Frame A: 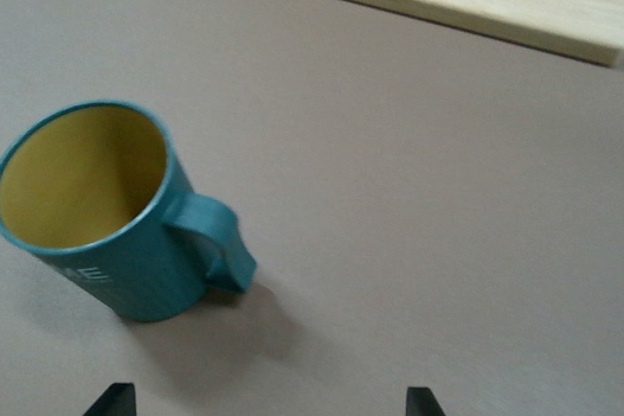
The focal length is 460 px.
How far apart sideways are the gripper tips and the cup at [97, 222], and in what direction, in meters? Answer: left 0.106 m
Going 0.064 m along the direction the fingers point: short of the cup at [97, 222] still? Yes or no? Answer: yes
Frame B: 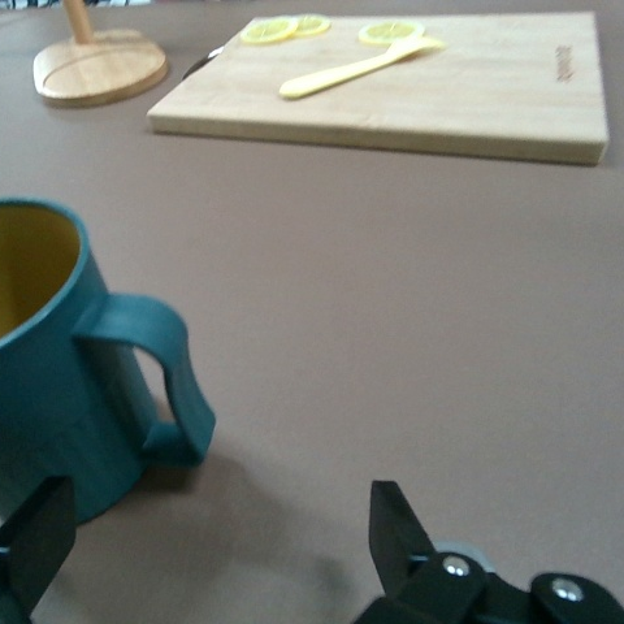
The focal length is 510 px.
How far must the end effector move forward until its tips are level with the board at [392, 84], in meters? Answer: ~0.246 m
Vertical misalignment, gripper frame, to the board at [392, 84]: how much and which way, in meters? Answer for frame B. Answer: up 0.222 m
